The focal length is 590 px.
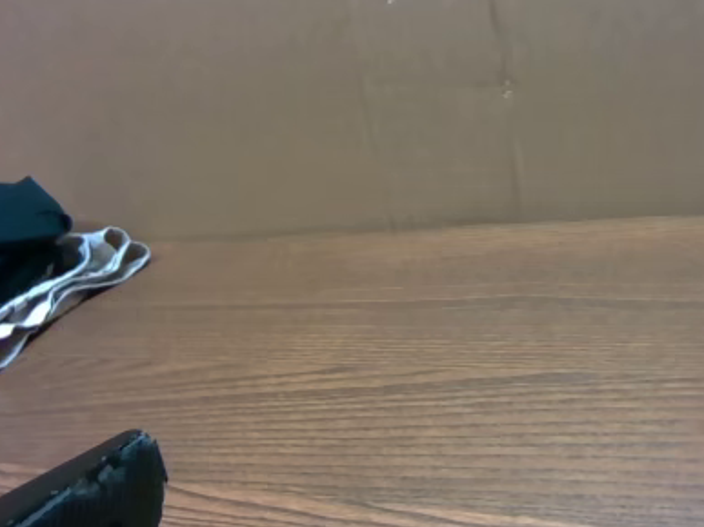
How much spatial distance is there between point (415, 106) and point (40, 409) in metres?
0.433

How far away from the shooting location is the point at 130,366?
53.6 cm

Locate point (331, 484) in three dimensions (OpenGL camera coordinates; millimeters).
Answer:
(-10, -129, -353)

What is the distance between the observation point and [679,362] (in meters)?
0.367

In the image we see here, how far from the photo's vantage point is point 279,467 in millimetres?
378

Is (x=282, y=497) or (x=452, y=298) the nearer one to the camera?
(x=282, y=497)

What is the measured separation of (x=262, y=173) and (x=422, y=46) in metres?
0.248

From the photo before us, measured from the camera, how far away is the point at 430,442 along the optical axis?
0.363 m

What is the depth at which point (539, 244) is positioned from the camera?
0.564 meters

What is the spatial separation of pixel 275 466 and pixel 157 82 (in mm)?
501

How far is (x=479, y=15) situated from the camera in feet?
1.807

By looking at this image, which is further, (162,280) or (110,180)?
(110,180)

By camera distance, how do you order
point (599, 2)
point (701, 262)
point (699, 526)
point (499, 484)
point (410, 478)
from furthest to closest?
1. point (599, 2)
2. point (701, 262)
3. point (410, 478)
4. point (499, 484)
5. point (699, 526)

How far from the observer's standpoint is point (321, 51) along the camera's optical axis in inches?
24.51

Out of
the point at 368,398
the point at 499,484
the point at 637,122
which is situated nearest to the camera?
the point at 499,484

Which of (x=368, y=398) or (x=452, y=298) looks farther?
(x=452, y=298)

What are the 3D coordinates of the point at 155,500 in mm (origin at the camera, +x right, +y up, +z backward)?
(-31, -38, -100)

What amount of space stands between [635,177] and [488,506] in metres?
0.401

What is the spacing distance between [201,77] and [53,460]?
0.426 metres

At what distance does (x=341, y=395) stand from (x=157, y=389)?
0.516ft

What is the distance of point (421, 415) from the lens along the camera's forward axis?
387mm

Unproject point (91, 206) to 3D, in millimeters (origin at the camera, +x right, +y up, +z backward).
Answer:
(-341, 77, -839)

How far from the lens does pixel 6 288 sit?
0.646m
